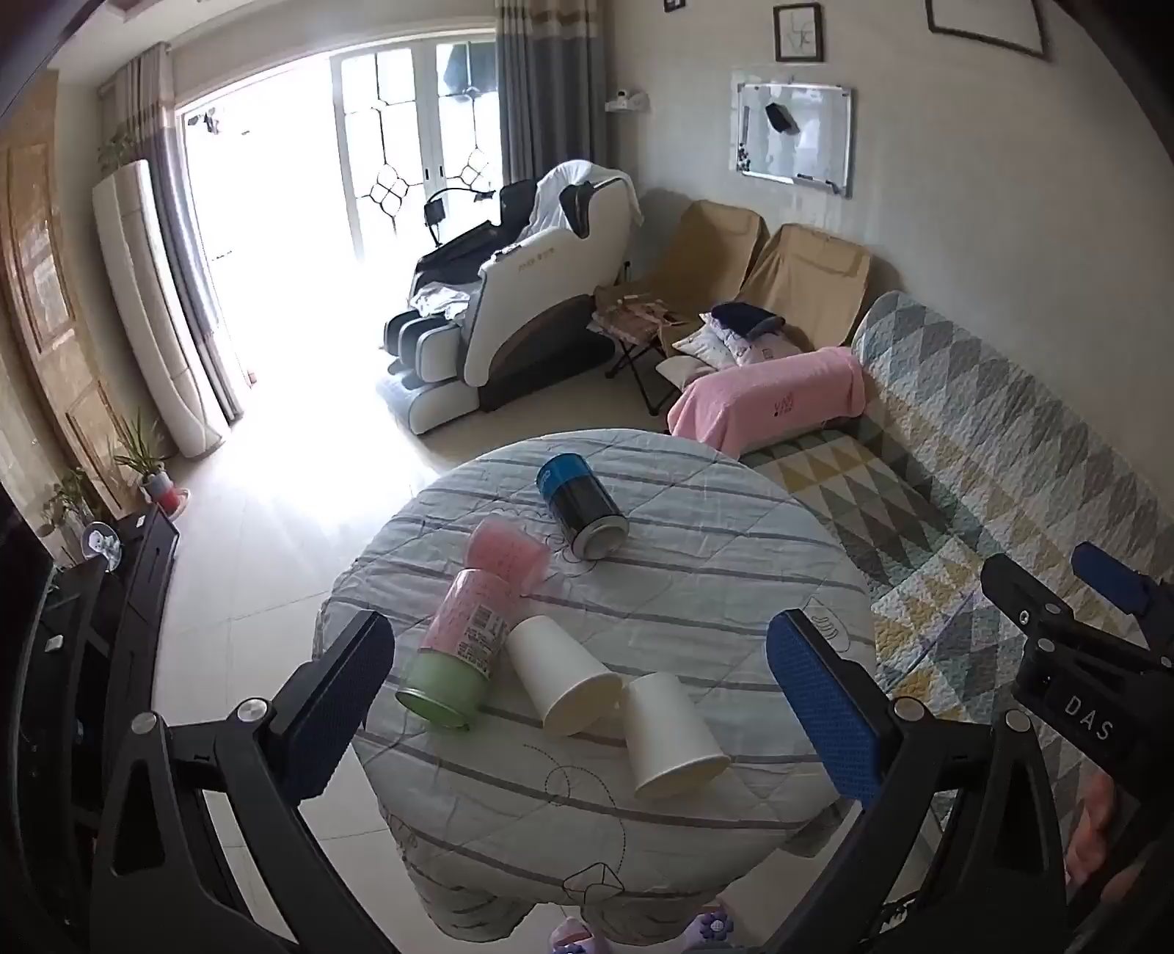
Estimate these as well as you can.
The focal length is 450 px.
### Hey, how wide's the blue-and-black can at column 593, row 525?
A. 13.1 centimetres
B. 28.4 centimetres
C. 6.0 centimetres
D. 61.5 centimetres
C

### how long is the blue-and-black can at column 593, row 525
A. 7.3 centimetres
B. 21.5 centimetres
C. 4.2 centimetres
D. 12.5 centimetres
D

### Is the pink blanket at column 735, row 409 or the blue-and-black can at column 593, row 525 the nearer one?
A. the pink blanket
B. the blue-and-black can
B

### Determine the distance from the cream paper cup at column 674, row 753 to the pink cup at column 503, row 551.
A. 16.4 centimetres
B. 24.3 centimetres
B

